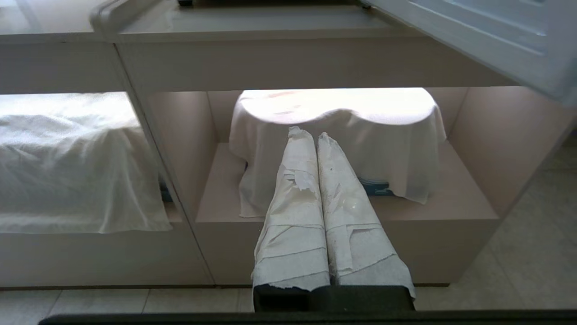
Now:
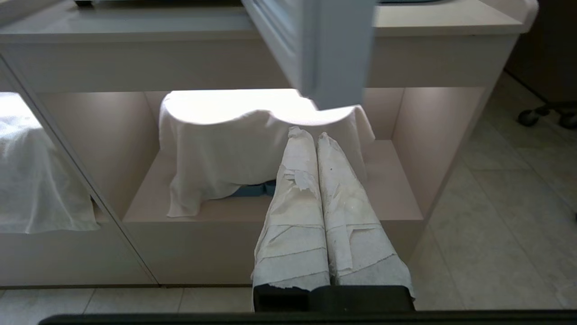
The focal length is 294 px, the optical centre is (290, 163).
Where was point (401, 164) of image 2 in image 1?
[465, 163]
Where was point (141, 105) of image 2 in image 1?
[206, 105]
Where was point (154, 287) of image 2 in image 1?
[209, 288]
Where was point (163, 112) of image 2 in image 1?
[239, 111]
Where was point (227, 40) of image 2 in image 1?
[353, 38]
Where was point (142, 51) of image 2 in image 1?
[263, 48]
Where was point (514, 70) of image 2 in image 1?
hidden
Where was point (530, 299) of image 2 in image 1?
out of view
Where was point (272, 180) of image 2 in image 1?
hidden
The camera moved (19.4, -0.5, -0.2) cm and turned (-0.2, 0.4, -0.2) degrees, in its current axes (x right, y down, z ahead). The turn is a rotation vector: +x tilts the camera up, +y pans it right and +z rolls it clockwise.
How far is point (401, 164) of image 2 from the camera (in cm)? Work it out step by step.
In image 1: (465, 163)
Lens distortion: small
Corrected for the turn = (465, 163) rotated by (0.2, -0.4, 0.2) degrees = (462, 163)
Disparity in x = 462 − 401 = 61 px
Pixels from centre = 462 − 290 = 172 px
Depth = (focal length × move right − pixels from centre × move ahead) / disparity = (294 × 19.4 − 172 × (-0.2)) / 61 = (5703.6 − (-34.4)) / 61 = 5738 / 61 = 94.1 cm
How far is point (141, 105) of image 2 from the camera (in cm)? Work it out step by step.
In image 1: (206, 105)
Lens distortion: small
Corrected for the turn = (206, 105) rotated by (0.2, -0.4, 0.2) degrees = (204, 104)
Disparity in x = 204 − 141 = 63 px
Pixels from centre = 204 − 290 = -86 px
Depth = (focal length × move right − pixels from centre × move ahead) / disparity = (294 × 19.4 − (-86) × (-0.2)) / 63 = (5703.6 − 17.2) / 63 = 5686.4 / 63 = 90.3 cm
